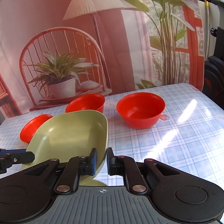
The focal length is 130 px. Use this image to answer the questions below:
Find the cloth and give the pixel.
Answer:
[185, 124]

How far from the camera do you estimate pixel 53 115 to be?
461 mm

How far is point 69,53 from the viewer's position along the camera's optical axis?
502mm

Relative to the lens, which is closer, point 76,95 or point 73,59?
point 73,59

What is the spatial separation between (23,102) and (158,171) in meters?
0.78

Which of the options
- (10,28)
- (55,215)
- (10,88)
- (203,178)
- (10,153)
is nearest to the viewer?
(55,215)

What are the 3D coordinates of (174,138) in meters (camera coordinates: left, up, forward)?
(-0.146, -0.059, 0.270)

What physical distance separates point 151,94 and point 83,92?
0.37 m

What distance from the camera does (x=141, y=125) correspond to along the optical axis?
29.2 centimetres

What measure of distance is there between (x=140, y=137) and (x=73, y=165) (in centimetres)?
24.2

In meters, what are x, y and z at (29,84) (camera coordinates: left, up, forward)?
(0.428, 0.154, 0.565)

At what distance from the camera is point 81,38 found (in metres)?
0.46

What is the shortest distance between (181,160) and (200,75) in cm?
55.6

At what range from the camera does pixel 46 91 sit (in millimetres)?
598

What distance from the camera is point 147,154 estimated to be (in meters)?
0.25

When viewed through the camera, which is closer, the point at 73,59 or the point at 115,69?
the point at 73,59

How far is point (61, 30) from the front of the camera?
0.43m

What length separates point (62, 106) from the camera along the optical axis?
20.54 inches
